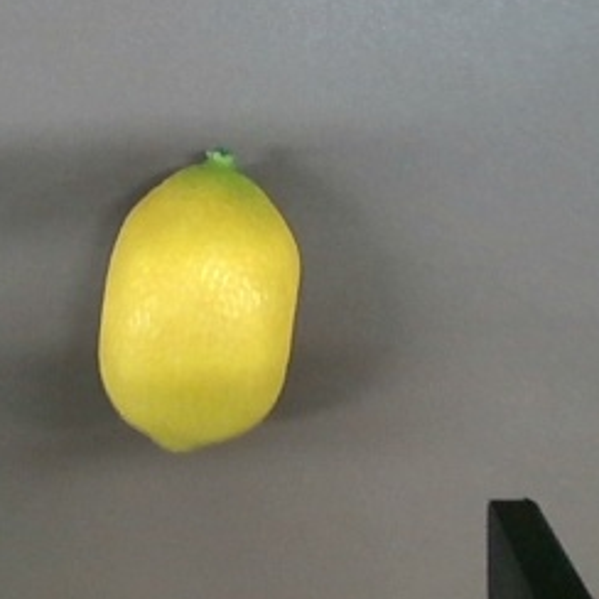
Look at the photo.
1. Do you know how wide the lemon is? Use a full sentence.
The true width of the lemon is 0.054 metres.
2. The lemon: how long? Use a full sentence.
Measured end to end, the lemon is approximately 0.093 metres.
